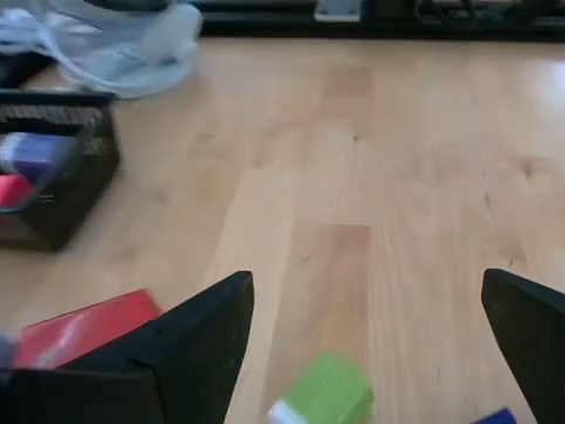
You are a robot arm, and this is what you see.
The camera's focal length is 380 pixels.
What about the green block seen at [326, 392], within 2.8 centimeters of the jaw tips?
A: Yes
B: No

B

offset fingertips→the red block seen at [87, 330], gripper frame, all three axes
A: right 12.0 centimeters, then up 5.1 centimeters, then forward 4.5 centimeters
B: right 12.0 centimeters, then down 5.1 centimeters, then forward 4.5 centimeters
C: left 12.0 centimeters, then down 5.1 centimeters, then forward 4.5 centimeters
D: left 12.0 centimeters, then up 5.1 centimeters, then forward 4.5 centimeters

C

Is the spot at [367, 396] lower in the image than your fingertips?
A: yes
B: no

A

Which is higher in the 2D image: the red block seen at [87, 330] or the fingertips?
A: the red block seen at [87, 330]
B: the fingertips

B

